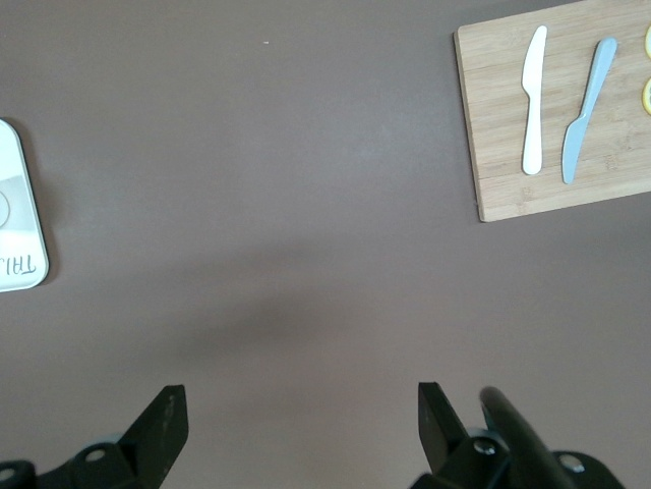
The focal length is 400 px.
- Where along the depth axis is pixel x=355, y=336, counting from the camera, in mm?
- About 532 millimetres.
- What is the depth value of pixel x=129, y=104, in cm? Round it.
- 49 centimetres.
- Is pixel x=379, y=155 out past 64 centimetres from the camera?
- no
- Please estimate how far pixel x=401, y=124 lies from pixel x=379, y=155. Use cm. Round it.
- Estimated: 5 centimetres.
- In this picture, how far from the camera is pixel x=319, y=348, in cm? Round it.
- About 53 centimetres from the camera.
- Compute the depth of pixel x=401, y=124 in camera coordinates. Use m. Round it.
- Looks like 0.49 metres.
